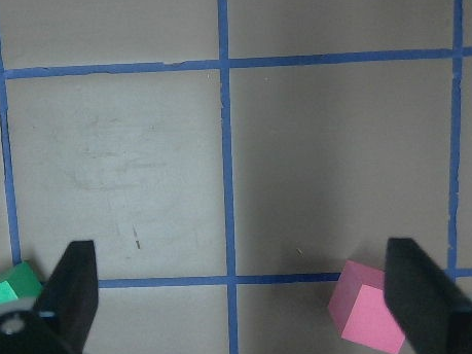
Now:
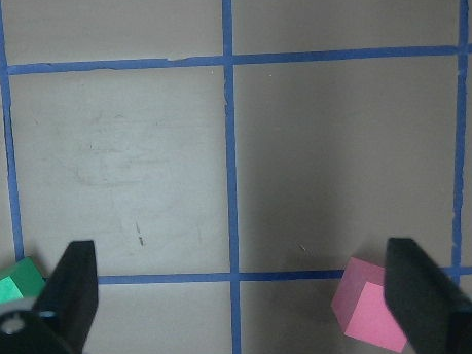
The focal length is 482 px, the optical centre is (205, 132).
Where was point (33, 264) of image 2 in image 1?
[30, 269]
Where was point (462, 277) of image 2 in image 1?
[458, 279]
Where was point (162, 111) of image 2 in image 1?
[159, 115]
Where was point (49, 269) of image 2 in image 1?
[47, 272]
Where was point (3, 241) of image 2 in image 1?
[0, 245]
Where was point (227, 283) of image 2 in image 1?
[224, 286]
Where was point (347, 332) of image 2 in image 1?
[343, 335]
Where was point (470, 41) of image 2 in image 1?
[464, 44]
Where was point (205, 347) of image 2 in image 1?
[202, 350]
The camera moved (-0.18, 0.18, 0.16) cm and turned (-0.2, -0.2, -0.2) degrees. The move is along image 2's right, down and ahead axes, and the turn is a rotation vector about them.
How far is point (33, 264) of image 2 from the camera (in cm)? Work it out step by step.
In image 1: (30, 269)
Lens distortion: small
Corrected for the turn = (30, 269) rotated by (0.2, 0.2, 0.2) degrees = (32, 266)
Parallax in y = 266 - 264 = 2 px, too small to triangulate
Depth by eye: about 53.4 cm
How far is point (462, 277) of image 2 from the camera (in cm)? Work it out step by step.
In image 1: (458, 279)
Lens distortion: small
Corrected for the turn = (458, 279) rotated by (0.2, 0.2, 0.2) degrees = (459, 278)
Parallax in x = 459 - 462 = -3 px, too small to triangulate
Depth by eye: about 52.3 cm
